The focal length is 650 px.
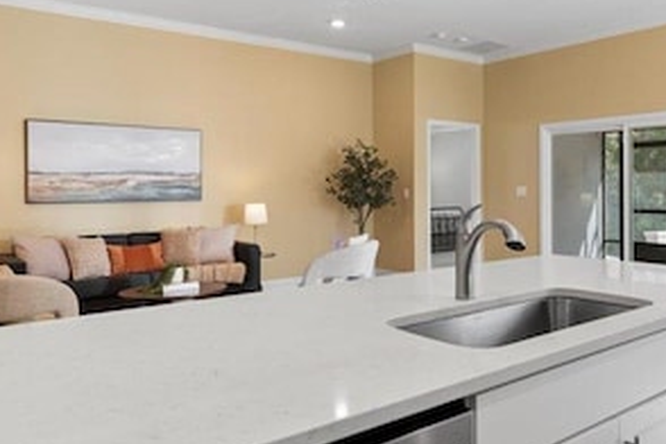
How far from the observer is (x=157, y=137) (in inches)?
270

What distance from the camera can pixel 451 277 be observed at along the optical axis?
2.24 metres

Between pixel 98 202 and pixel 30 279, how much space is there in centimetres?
236

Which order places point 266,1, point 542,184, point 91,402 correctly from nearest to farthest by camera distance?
1. point 91,402
2. point 266,1
3. point 542,184

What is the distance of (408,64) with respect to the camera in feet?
24.2

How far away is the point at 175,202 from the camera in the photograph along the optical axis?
6950 millimetres

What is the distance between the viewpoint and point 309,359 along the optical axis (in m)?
1.31

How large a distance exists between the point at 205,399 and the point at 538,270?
1545 mm

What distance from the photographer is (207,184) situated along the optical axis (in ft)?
23.4

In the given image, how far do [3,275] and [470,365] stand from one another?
4154mm

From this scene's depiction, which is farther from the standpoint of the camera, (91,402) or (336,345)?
(336,345)

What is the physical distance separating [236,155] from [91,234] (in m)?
1.56

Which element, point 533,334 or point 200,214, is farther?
point 200,214

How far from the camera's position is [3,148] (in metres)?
6.28

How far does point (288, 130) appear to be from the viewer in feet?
24.8

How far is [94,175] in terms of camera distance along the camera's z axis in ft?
21.6

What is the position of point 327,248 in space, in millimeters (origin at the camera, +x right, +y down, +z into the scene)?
(6, 288, 7837)

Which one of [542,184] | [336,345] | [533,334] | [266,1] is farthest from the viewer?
[542,184]

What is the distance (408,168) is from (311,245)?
142 centimetres

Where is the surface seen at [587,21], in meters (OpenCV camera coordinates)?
(2.50, -1.98, 5.87)

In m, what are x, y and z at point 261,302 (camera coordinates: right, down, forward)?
(-0.17, 0.22, 1.92)

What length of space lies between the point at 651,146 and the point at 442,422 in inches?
229
